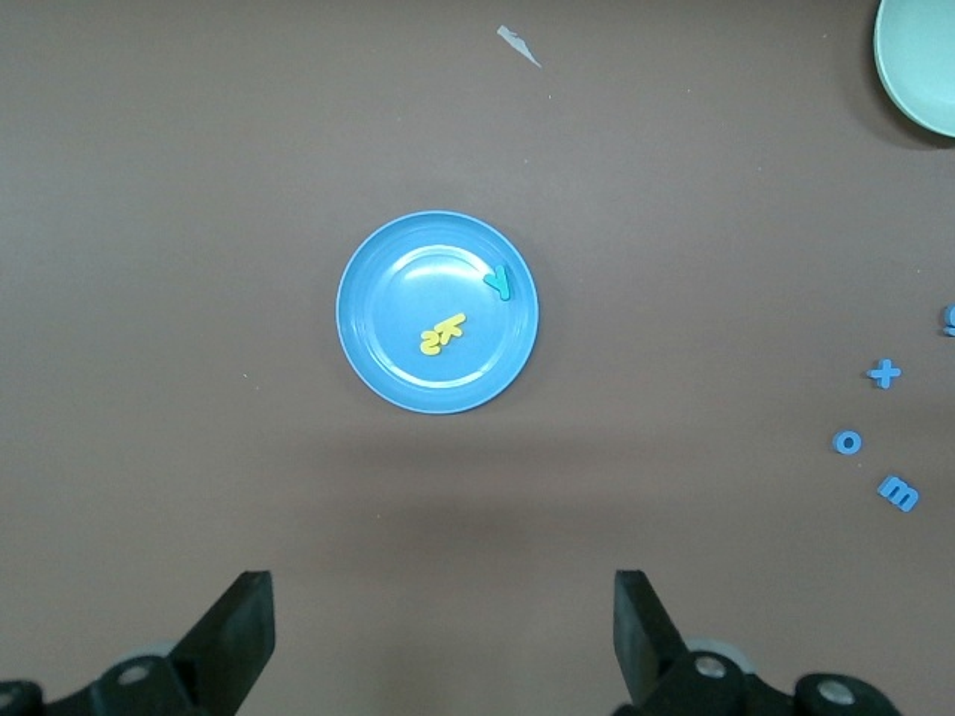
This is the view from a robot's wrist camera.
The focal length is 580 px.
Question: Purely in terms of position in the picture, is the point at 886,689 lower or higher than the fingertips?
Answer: Lower

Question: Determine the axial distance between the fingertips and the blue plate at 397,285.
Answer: Roughly 427 millimetres

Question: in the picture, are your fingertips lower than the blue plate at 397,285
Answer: Yes

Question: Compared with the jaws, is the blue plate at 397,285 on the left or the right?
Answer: Left

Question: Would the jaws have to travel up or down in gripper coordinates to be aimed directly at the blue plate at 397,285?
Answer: Up

